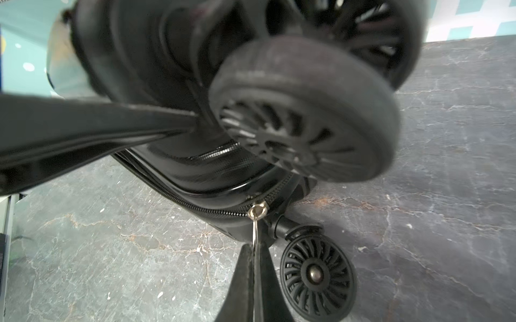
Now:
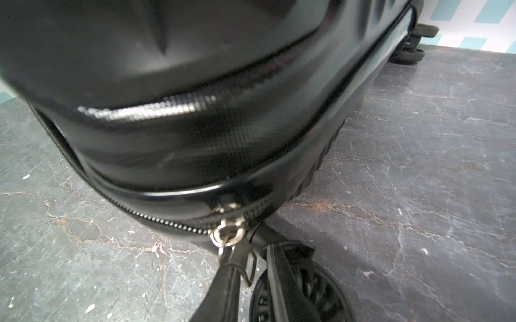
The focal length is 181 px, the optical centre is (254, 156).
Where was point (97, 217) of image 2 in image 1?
[155, 232]
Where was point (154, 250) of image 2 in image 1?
[198, 250]
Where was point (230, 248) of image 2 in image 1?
moved
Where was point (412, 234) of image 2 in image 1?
[399, 214]
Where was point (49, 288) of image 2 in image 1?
[131, 284]
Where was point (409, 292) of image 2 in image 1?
[396, 258]
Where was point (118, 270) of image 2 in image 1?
[175, 267]
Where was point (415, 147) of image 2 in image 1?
[401, 141]
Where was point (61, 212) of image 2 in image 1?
[130, 232]
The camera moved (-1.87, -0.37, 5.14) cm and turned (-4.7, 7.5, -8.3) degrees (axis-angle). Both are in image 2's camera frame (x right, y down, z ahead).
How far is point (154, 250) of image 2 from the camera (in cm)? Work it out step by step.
Match in image 1: (198, 250)
Lens distortion: small, but non-square pixels can throw off triangulation
Estimated depth ≈ 16.5 cm
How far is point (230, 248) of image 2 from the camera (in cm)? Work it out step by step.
Match in image 1: it moved, so can't triangulate
Estimated depth ≈ 9.1 cm
